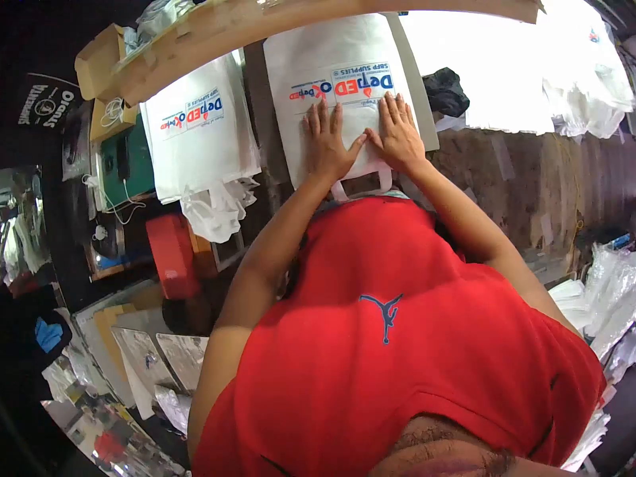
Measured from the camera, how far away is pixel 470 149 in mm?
1198

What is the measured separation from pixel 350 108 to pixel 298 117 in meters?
0.114

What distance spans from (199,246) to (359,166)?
0.852 m

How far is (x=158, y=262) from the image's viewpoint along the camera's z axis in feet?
3.275

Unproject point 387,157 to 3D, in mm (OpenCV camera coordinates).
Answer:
(138, -164, 461)

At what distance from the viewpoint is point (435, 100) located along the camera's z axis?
1.672 ft

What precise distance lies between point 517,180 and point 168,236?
2041 millimetres

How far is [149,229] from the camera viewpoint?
0.979 meters

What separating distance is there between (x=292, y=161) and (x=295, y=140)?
0.045 meters

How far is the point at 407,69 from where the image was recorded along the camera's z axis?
423mm

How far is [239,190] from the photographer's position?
695 mm

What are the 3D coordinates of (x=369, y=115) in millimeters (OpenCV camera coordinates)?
(104, -259, 464)

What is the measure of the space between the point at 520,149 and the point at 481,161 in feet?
1.190

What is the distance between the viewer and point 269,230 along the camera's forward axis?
1.309ft

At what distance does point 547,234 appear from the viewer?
1206 mm

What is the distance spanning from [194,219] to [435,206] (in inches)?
24.28

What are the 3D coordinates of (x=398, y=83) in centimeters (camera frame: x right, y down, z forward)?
(16.6, -33.3, 43.3)

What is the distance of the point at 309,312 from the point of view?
238 mm
